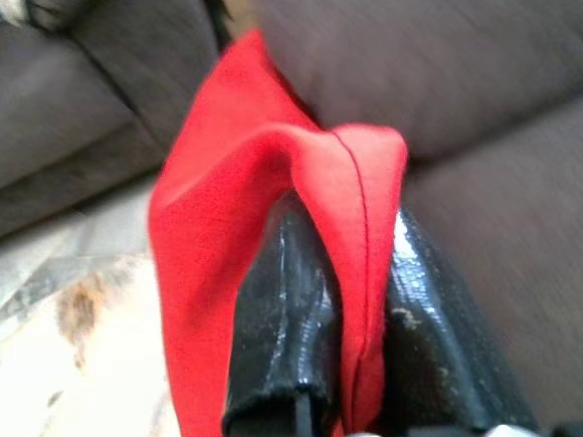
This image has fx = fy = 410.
**Say how far the red cloth @ (361, 226) is from point (316, 73). Give it in millimeters. Digits only.**
174

**Say how far point (140, 305) is from point (13, 181). Give it in millimeters. Digits only.**
398

**Say how far point (86, 418) is from point (50, 408). Give it in millimeters. Digits only.**
97

